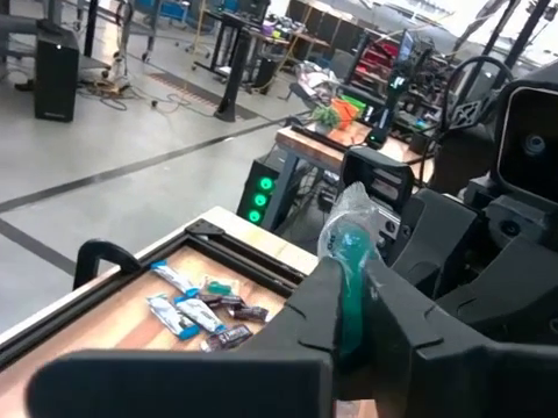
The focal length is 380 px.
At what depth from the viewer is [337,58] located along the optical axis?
16.725ft

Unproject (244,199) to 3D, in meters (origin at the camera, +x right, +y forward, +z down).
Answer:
(-0.212, 2.448, -0.064)

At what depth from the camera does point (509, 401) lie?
0.035 m

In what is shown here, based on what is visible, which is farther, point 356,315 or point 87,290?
point 87,290

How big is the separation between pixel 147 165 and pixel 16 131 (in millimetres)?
866

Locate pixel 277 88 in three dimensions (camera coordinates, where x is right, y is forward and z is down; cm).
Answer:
(-1.4, 632.2, -200.8)

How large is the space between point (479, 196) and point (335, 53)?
562.9cm

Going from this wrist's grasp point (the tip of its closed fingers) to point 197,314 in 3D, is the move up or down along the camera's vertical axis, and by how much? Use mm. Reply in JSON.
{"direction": "down", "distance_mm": 141}

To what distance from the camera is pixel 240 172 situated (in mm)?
3406

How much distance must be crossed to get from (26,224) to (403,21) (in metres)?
4.722

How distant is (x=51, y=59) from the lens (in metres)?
2.913

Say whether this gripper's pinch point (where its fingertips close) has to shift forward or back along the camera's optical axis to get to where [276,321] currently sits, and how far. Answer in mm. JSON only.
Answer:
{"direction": "back", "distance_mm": 40}

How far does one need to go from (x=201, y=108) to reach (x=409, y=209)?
4749 mm

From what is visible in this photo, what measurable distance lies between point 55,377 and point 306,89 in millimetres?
5086

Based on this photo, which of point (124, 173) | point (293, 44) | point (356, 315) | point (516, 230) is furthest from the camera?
point (293, 44)

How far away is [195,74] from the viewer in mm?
5910

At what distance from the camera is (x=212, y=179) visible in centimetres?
311.3

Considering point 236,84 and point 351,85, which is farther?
point 236,84

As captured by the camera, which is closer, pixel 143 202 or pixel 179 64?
pixel 143 202

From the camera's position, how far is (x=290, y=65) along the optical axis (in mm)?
6177

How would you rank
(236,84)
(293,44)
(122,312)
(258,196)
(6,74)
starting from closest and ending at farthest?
(122,312)
(258,196)
(6,74)
(236,84)
(293,44)

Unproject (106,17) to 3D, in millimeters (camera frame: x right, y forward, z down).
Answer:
(-2004, 4601, -2239)

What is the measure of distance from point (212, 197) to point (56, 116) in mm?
1453

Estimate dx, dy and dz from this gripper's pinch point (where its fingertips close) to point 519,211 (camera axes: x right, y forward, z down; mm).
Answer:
(72, 29, -19)

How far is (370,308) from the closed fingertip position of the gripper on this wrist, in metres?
0.025

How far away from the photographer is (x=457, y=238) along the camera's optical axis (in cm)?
13.3

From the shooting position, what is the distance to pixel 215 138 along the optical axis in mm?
3931
